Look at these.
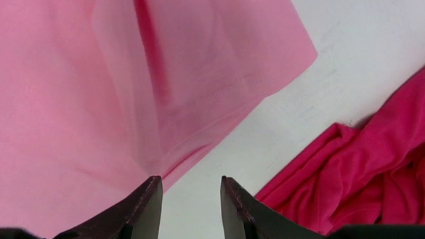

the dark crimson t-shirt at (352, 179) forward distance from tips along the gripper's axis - 71 millimeters
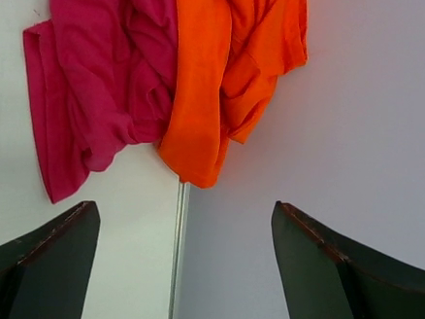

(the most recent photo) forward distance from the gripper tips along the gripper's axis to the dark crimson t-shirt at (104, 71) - 189 millimeters
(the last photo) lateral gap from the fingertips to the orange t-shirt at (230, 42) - right by 45 millimeters
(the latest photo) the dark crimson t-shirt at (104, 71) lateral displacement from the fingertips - left by 69 millimeters
